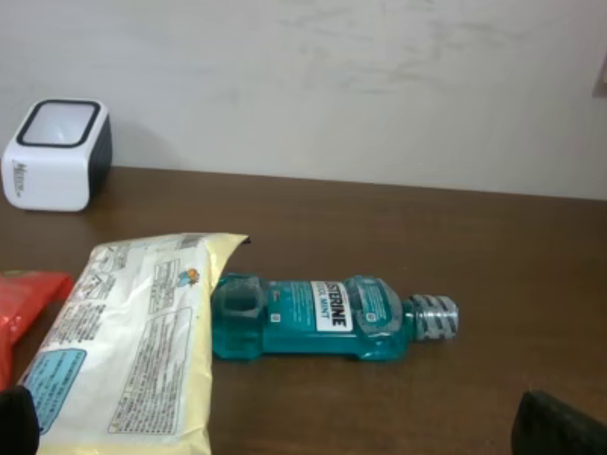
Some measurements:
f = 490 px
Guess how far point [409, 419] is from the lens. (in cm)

Approximately 31 centimetres.

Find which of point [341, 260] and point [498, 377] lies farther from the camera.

Point [341, 260].

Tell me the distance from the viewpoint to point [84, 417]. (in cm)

Approximately 25 centimetres.

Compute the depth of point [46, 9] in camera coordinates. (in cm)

Approximately 54 centimetres.

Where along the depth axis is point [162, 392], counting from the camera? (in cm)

Approximately 26 centimetres.

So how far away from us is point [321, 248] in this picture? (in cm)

Approximately 48 centimetres.

